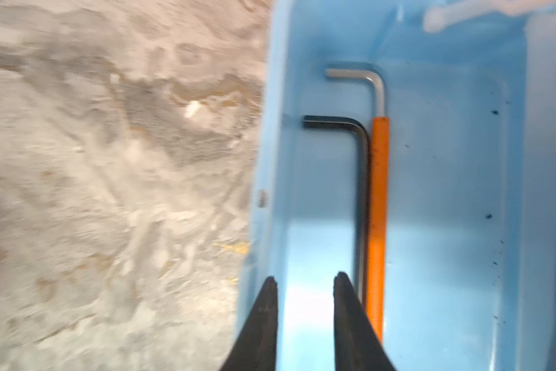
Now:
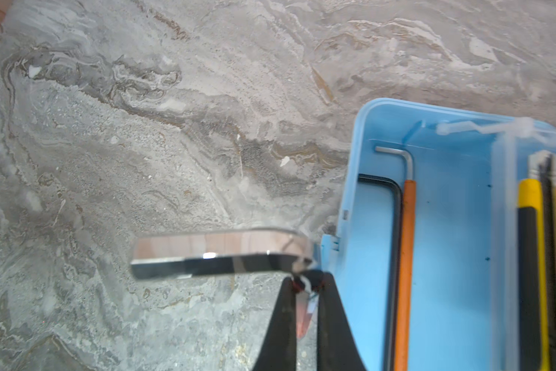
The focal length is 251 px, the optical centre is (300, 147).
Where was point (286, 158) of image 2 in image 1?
[194, 104]
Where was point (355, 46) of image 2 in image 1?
out of view
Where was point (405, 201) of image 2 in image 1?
[375, 150]
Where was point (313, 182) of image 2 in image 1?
[238, 135]
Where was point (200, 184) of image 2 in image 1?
[67, 159]
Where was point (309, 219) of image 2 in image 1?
[237, 191]
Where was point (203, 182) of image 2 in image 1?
[70, 156]
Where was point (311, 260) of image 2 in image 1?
moved
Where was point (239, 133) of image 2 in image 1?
[116, 72]
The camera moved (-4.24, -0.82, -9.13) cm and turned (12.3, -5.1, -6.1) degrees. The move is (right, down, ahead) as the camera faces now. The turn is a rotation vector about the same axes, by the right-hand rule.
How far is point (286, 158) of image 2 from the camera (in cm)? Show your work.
Same point in image 1: (194, 104)
Lens distortion: small
With the camera's turn undone = (194, 104) rotated by (-12.3, 5.1, 6.1) degrees = (223, 149)
Parallax in x = 223 − 286 = -63 px
Pixels from centre = 223 − 300 = -77 px
Depth = (focal length × move right − pixels from centre × move ahead) / parallax = (251 × (-4.24) − (-77) × (-9.13)) / (-63) = (-1064.24 − 703.01) / (-63) = -1767.25 / (-63) = 28.1 cm
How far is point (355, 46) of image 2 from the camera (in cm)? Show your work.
Same point in image 1: out of view, so can't triangulate
Estimated depth ≈ 30.6 cm
